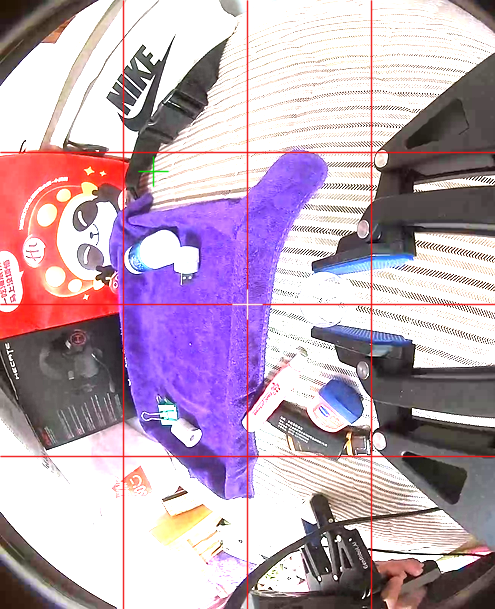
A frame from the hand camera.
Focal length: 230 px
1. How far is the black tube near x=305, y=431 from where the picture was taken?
About 0.163 m from the camera.
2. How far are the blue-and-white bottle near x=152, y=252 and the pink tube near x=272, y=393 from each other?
The distance is about 0.166 m.
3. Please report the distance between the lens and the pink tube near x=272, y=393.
Roughly 0.175 m from the viewpoint.
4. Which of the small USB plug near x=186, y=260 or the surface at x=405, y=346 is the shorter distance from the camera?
The surface at x=405, y=346 sits closer.
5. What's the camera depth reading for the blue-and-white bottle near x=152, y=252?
I'd say 0.205 m.
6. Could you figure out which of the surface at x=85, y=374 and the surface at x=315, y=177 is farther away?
The surface at x=85, y=374 lies farther out.
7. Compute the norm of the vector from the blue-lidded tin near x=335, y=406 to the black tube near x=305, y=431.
Roughly 0.042 m in a straight line.
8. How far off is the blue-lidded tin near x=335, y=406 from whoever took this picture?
Approximately 0.142 m.
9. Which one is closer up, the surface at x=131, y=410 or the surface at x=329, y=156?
I'd say the surface at x=329, y=156.
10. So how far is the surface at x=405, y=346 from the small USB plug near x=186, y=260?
Somewhere around 0.184 m.
